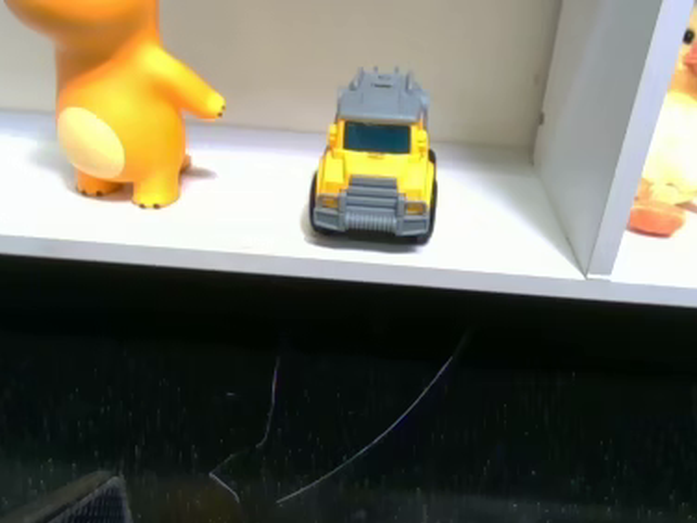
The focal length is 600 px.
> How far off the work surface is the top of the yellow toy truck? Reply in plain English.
Measured up from the work surface, the highest point of the yellow toy truck is at 16.1 cm.
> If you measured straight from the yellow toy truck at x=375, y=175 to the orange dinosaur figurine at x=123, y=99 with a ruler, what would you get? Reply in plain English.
distance from the yellow toy truck at x=375, y=175 to the orange dinosaur figurine at x=123, y=99 is roughly 13.5 cm
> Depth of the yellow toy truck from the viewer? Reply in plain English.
The distance from the camera to the yellow toy truck comes out to 27.9 cm.
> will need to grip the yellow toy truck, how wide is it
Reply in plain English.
The span of the yellow toy truck from edge to edge is 5.2 cm.
